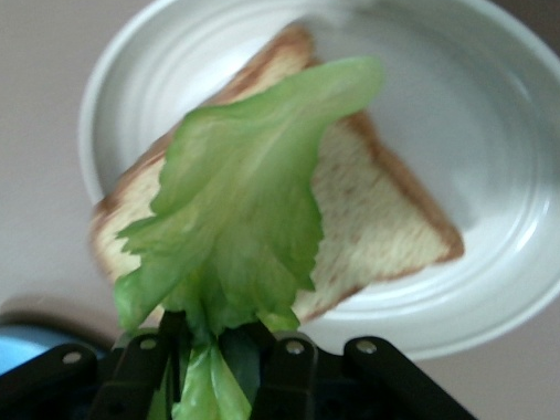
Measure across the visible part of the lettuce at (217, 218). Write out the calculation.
Actual span ≈ 5.4 cm
Opposite edges: (155, 198), (316, 252)
Span in pixels = sqrt((316 - 155)^2 + (252 - 198)^2) = 170 px
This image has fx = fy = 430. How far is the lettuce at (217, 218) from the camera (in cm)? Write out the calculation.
Distance from the camera = focal length * actual span / span in pixels = 430 * 5.4 / 170 = 13.7 cm
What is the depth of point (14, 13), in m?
0.188
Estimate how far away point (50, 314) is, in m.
0.347
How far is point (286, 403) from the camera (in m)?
0.089
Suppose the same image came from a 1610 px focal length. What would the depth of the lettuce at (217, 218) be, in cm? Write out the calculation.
Distance from the camera = focal length * actual span / span in pixels = 1610 * 5.4 / 170 = 51.1 cm
